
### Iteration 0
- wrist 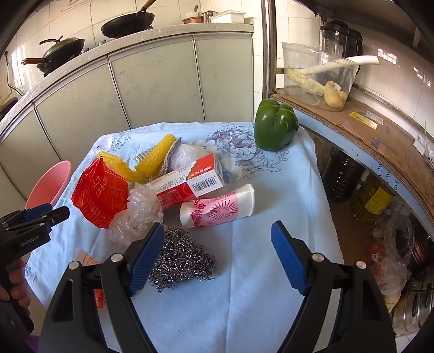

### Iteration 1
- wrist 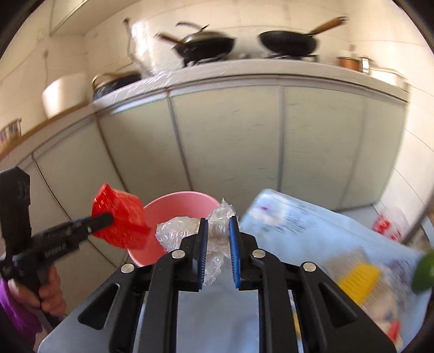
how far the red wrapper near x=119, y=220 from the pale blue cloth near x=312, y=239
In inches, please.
12.4 inches
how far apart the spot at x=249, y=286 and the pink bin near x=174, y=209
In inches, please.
15.4 inches
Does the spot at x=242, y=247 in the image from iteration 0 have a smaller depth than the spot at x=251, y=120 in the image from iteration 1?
yep
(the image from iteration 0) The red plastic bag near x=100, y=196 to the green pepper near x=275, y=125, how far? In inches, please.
10.2 inches
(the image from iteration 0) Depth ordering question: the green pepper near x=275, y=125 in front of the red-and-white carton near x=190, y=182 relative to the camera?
nope
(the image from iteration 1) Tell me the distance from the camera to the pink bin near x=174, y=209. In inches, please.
16.9 inches
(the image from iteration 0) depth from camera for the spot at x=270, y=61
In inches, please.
13.8 inches
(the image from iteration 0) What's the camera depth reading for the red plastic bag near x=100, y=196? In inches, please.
6.3 inches
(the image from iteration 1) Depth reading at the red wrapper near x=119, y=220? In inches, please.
7.4 inches
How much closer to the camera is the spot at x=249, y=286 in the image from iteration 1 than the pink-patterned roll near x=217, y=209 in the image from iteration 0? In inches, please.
4.3 inches
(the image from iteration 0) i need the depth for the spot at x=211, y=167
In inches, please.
6.9 inches
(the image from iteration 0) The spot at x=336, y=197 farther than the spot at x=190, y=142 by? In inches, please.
11.0 inches
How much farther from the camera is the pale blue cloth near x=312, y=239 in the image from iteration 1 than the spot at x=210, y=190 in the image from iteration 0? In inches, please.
3.0 inches
